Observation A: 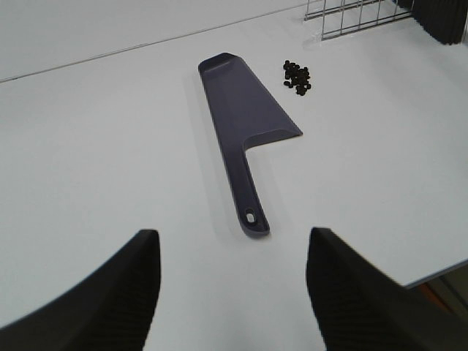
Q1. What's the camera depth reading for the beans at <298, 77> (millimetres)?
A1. 588

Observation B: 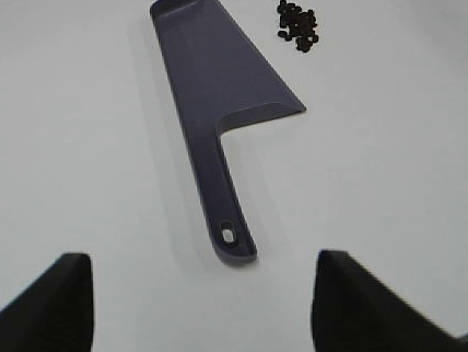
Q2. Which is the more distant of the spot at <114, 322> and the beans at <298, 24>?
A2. beans at <298, 24>

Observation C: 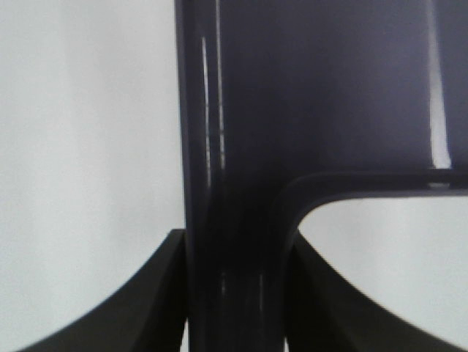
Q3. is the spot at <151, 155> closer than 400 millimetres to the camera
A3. Yes.

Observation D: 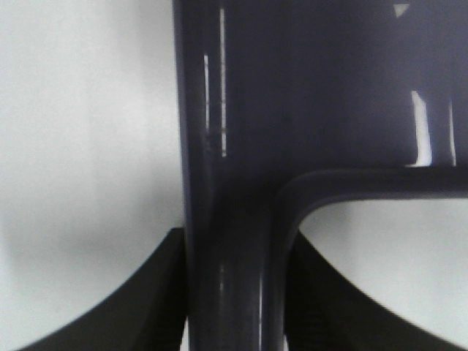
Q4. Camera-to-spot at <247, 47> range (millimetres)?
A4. 108

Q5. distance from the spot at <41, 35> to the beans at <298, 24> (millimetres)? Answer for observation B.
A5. 292

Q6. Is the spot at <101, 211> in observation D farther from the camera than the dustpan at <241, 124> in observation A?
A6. No.

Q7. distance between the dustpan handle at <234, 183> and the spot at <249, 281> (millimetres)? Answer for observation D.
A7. 35

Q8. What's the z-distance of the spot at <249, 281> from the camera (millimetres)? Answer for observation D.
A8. 124

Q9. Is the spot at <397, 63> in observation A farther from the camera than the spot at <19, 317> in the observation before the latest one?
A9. Yes.

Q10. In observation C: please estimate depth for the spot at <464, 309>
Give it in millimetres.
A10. 241

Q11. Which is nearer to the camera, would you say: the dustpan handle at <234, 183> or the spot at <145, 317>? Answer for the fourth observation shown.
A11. spot at <145, 317>

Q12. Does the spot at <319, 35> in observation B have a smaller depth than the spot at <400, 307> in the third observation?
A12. No.

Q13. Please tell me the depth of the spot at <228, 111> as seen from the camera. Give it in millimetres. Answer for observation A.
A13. 548

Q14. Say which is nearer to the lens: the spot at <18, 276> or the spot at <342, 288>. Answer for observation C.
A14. spot at <342, 288>

